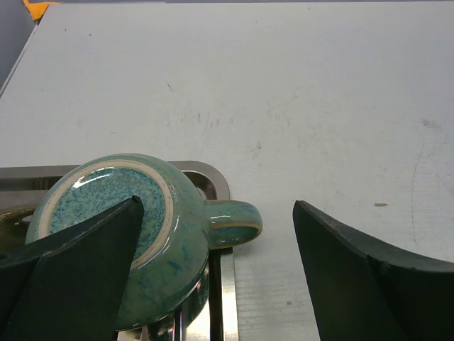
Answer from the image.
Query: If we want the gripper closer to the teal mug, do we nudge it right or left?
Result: left
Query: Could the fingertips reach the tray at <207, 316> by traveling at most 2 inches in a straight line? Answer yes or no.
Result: no
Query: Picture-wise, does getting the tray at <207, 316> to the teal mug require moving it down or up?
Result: up
